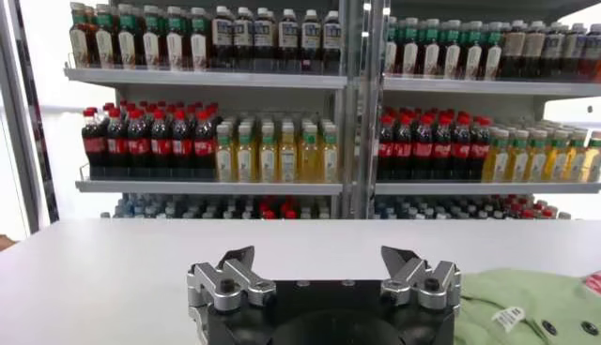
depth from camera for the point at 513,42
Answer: It's about 104.7 cm away.
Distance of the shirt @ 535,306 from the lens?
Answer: Estimated at 33.1 cm.
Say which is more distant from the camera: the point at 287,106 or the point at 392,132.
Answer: The point at 287,106 is further away.
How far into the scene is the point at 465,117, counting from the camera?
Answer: The point at 465,117 sits about 110.4 cm away.
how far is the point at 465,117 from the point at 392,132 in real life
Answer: It comes to 28.6 cm.
